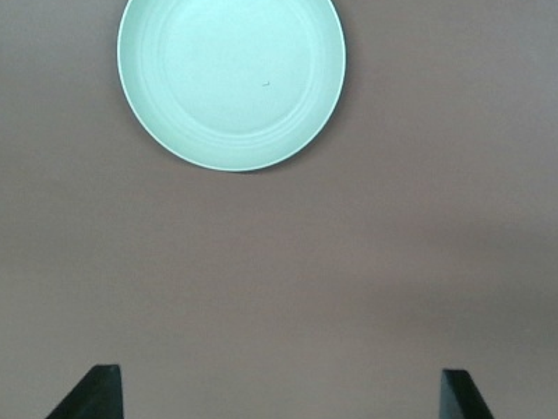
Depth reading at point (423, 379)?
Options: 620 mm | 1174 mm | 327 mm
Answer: 620 mm
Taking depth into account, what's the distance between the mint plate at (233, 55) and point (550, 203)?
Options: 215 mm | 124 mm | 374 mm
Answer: 374 mm
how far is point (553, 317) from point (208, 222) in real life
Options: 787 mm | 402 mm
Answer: 402 mm
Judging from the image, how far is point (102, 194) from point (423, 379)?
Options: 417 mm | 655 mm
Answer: 417 mm
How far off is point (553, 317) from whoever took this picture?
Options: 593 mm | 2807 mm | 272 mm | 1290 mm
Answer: 593 mm
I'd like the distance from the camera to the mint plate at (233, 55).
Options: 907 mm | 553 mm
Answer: 553 mm
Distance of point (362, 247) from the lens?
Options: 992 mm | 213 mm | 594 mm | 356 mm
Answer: 594 mm
